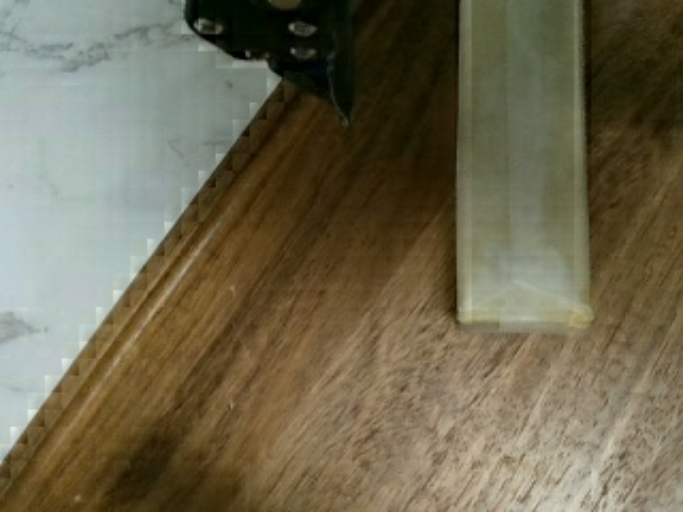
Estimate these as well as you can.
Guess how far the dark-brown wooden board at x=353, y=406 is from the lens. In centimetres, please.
19 cm
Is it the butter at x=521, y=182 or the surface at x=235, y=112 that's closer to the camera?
The butter at x=521, y=182
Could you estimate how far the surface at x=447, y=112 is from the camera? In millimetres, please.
200 mm
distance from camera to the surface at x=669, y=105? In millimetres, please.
185 mm
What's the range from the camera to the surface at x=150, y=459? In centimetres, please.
20 cm
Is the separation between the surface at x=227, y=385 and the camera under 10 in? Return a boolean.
True
